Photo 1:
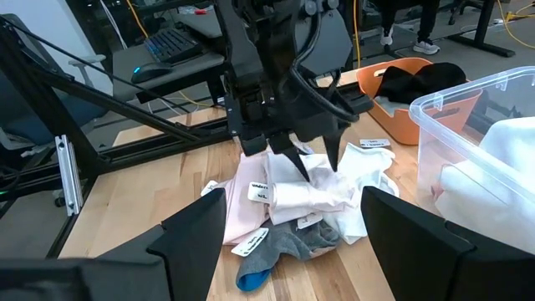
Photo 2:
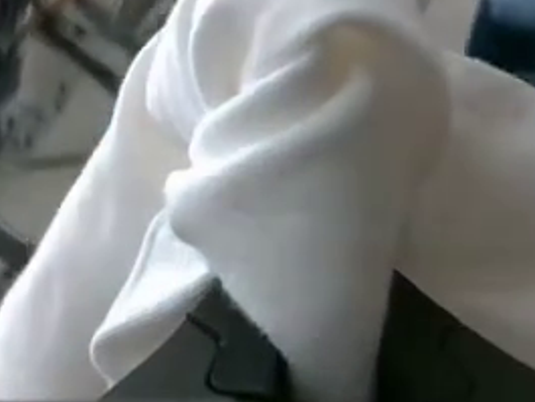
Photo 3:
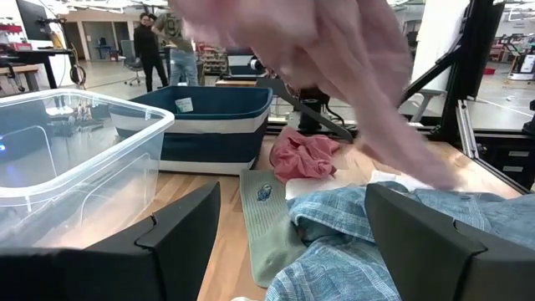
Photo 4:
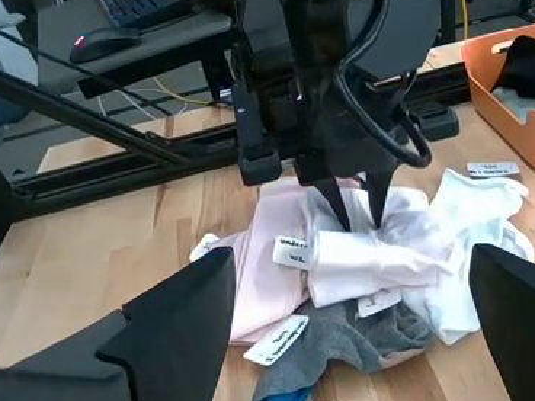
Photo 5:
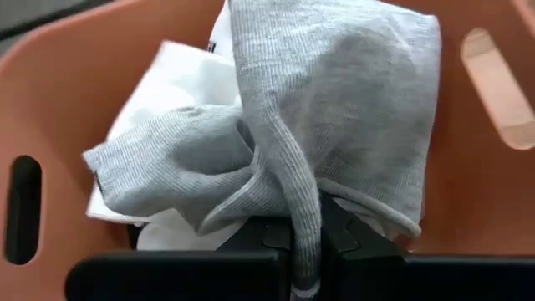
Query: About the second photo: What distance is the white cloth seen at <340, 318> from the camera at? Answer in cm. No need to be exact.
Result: Depth: 8 centimetres.
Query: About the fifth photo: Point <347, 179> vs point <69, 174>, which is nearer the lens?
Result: I'd say point <347, 179>.
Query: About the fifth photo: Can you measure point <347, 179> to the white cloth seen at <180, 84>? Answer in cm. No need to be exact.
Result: Straight line: 8 centimetres.
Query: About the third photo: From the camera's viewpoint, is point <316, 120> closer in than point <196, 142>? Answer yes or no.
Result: no
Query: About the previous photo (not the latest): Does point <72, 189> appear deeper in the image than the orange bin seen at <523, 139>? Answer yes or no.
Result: yes
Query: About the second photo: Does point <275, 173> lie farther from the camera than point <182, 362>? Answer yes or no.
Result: yes
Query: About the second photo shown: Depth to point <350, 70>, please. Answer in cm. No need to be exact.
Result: It's roughly 9 centimetres from the lens.
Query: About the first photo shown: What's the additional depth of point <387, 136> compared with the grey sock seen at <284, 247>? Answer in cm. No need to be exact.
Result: 18 centimetres, approximately.
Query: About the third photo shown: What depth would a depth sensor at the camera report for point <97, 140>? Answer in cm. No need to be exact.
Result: About 48 centimetres from the camera.
